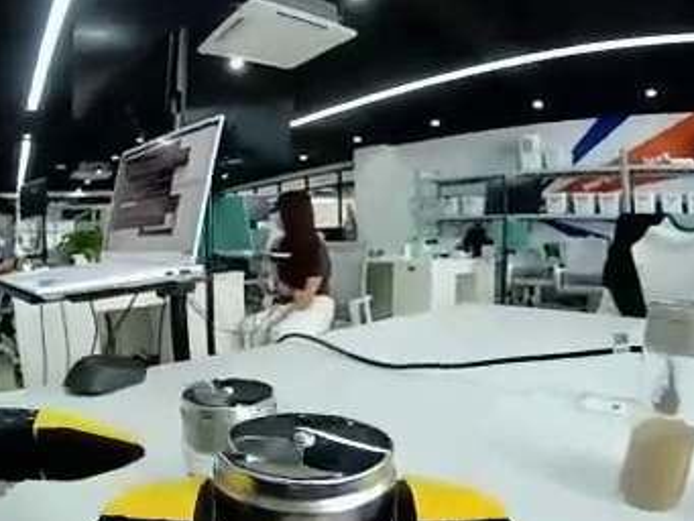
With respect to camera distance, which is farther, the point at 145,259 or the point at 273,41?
the point at 273,41

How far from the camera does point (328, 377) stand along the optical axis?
0.491 meters

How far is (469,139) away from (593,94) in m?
1.833

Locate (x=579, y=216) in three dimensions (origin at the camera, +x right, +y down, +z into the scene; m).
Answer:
(2.694, -0.536, 4.444)

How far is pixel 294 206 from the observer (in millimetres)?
2287

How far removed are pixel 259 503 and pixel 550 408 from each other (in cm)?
37.1

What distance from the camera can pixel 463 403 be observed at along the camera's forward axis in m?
0.393

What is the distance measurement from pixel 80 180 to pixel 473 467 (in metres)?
6.940

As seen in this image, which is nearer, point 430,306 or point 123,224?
point 123,224

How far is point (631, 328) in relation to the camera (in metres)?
0.705

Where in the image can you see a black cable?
(481, 363)

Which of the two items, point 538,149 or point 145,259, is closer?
point 145,259

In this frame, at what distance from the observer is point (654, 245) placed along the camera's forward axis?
905 mm

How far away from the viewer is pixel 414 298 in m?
3.434

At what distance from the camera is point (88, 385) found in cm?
37.8

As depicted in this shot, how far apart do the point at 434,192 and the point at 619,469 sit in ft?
18.765

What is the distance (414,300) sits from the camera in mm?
3433

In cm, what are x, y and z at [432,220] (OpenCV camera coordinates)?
(117.3, -54.8, 579.6)
